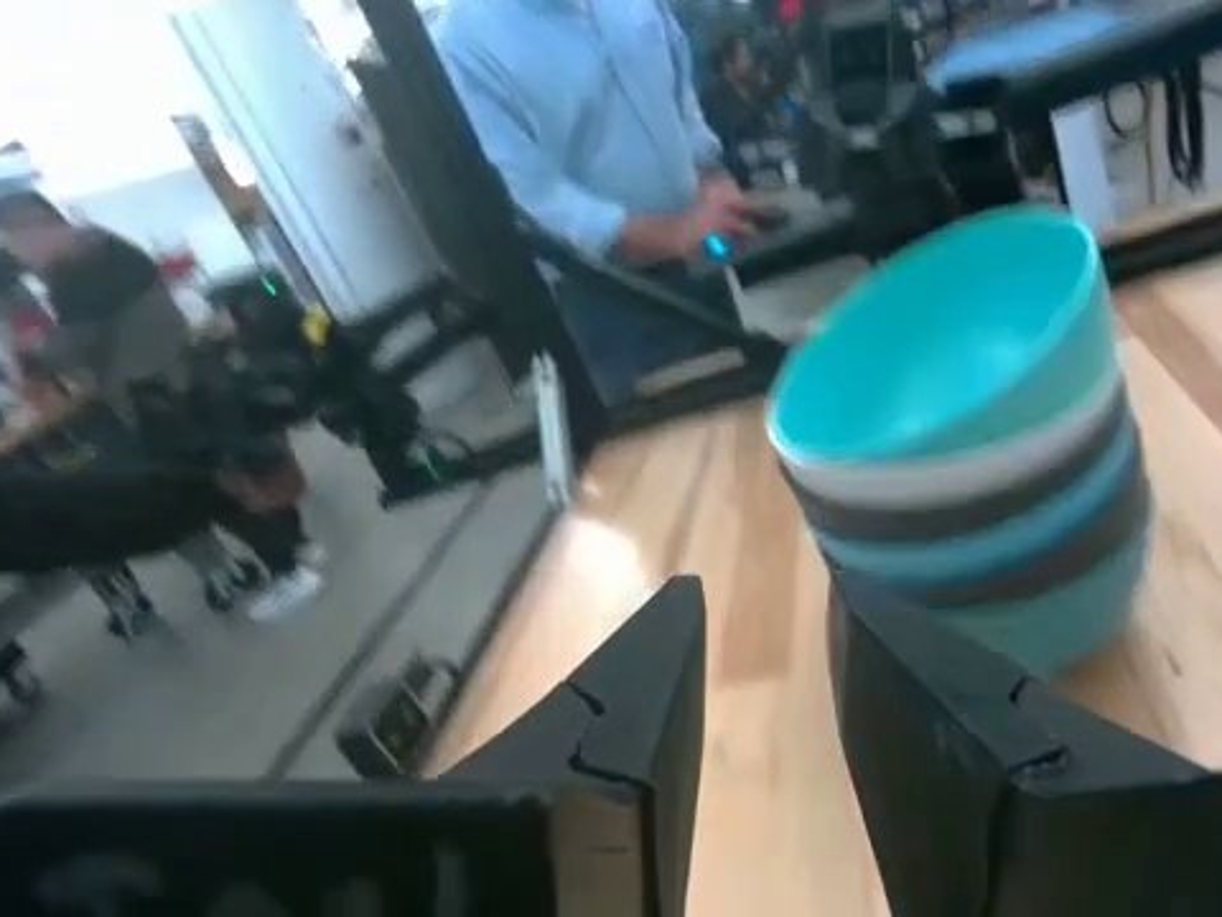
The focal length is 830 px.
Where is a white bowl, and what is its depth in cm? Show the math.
Pixel: (922, 482)
Opposite edges: (813, 493), (1106, 415)
Apparent span = sqrt((1106 - 813)^2 + (493 - 415)^2) = 303 px
Real span ≈ 11.2 cm
Depth = focal length * real span / apparent span = 830 * 11.2 / 303 = 30.7 cm
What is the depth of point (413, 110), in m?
0.73
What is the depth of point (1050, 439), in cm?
29.7
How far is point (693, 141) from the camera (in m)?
1.35
